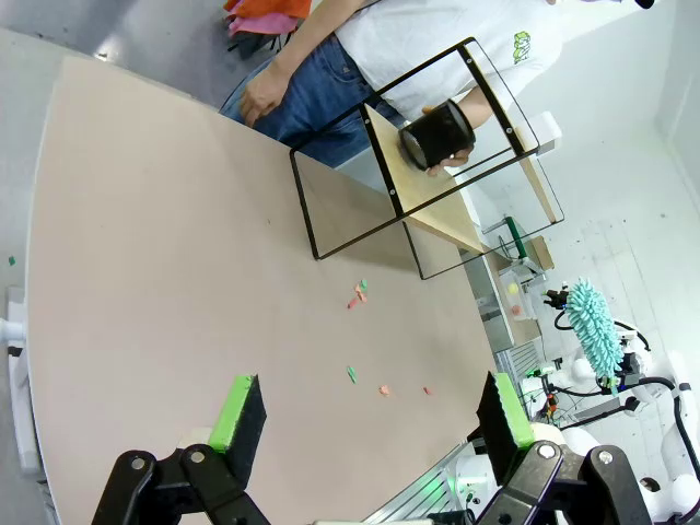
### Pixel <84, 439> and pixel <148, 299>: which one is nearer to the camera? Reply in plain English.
Looking at pixel <84, 439> and pixel <148, 299>, the camera sits closer to pixel <84, 439>.

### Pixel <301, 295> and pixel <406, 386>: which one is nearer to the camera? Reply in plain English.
Looking at pixel <301, 295> and pixel <406, 386>, the camera sits closer to pixel <301, 295>.

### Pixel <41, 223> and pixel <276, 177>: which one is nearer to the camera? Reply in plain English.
Looking at pixel <41, 223> and pixel <276, 177>, the camera sits closer to pixel <41, 223>.

